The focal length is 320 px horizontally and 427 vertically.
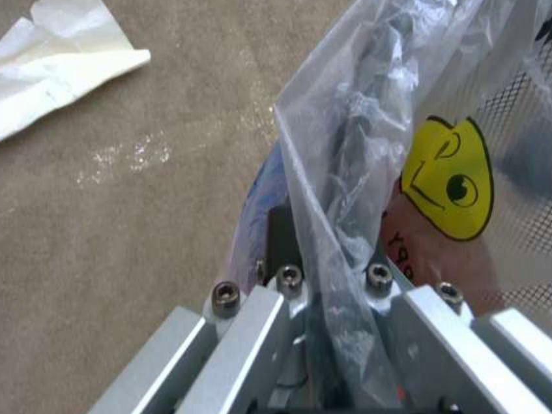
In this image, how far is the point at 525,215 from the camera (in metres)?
0.179

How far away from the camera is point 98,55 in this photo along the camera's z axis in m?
0.462

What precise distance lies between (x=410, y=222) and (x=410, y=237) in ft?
0.034

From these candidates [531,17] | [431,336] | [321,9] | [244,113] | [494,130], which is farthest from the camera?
[321,9]

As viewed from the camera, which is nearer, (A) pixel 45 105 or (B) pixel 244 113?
(A) pixel 45 105

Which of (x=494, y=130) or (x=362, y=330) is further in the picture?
(x=494, y=130)

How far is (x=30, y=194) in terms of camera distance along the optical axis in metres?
0.413

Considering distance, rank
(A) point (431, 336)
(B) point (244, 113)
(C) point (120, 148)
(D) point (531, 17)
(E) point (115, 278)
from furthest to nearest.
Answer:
1. (B) point (244, 113)
2. (C) point (120, 148)
3. (E) point (115, 278)
4. (D) point (531, 17)
5. (A) point (431, 336)

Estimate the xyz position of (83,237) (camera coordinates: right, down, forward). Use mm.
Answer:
(-247, 29, 415)

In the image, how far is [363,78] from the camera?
110 millimetres

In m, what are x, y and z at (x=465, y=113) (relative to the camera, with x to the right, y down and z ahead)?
(0.104, -0.038, 0.170)

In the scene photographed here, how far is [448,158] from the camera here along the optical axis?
189 millimetres

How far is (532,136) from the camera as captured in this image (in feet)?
0.513

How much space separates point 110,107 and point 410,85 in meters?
0.479

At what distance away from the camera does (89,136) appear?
45.7 cm

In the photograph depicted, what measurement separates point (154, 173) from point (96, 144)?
3.29 inches

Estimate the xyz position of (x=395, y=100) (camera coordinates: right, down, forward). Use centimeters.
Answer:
(4.1, -2.8, 10.8)

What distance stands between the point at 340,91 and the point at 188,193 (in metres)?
0.394

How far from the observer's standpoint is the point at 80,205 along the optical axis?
426mm

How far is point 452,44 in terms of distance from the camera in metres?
0.122

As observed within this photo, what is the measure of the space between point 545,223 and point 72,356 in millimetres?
453

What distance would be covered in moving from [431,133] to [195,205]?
35.3 cm

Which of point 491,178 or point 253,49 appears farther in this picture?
point 253,49
